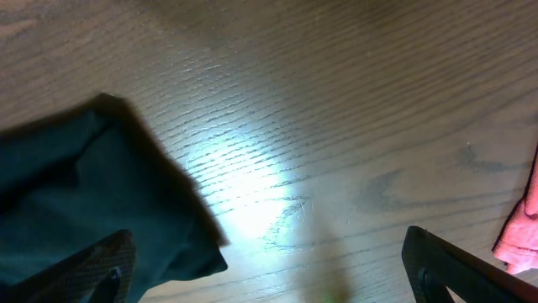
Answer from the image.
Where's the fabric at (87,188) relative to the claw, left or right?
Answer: left
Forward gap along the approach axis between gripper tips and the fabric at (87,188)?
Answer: about 9.7cm
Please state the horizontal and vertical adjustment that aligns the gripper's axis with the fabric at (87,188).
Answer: 13.3cm to the left, 3.7cm down
